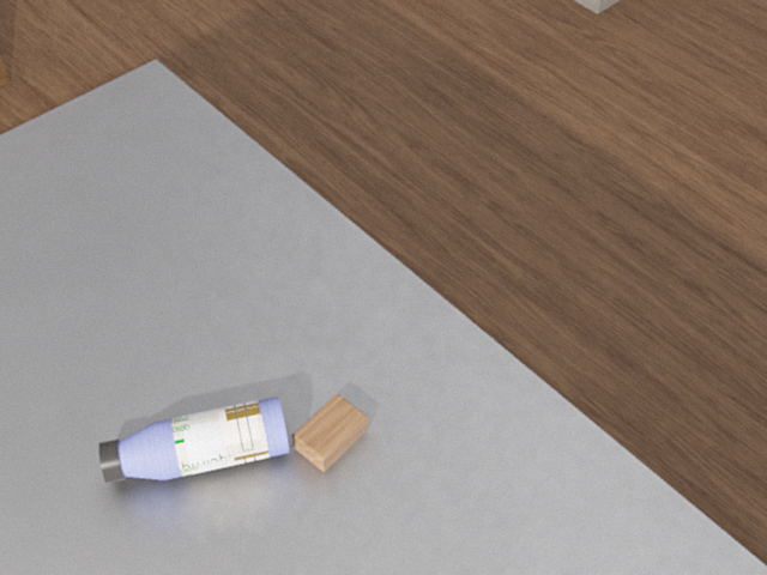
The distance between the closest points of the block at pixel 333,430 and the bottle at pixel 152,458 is 0.5 cm.
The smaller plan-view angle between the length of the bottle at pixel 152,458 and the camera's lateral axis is 15 degrees.
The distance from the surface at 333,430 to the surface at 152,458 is 13.2 cm.
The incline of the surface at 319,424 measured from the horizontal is 0 degrees.
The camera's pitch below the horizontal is 51 degrees.
